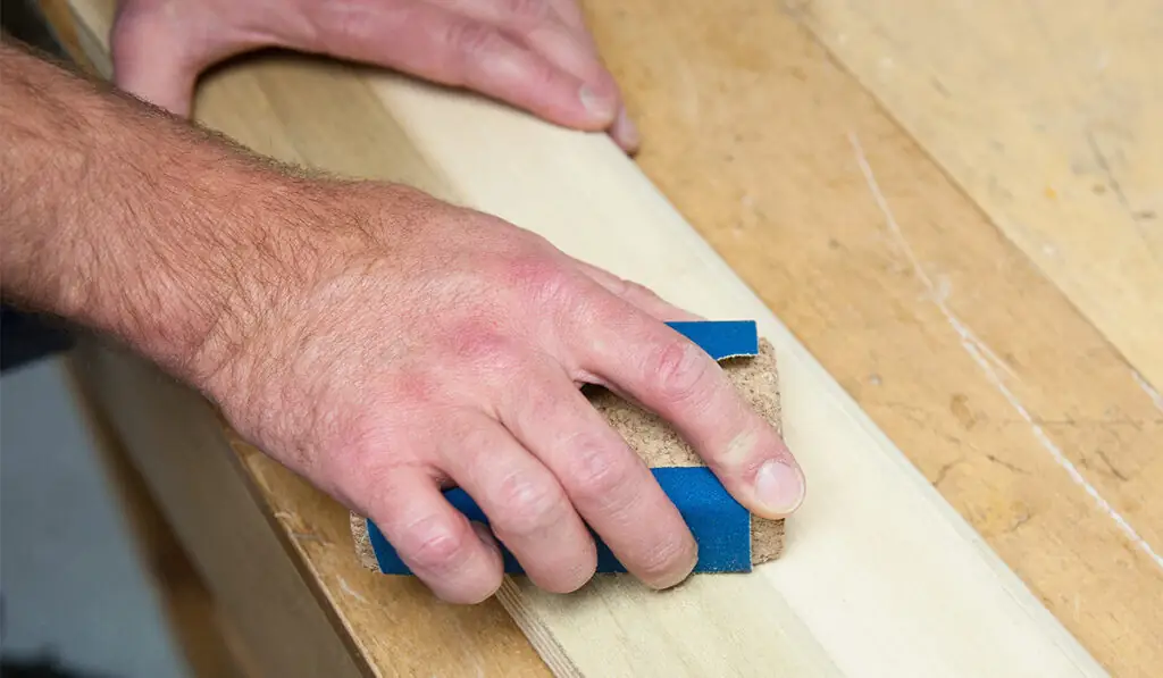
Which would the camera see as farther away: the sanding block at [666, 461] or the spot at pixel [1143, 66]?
spot at pixel [1143, 66]
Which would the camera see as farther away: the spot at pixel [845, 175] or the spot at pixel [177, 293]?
spot at pixel [845, 175]
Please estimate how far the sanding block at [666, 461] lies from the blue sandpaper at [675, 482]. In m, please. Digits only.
0.007
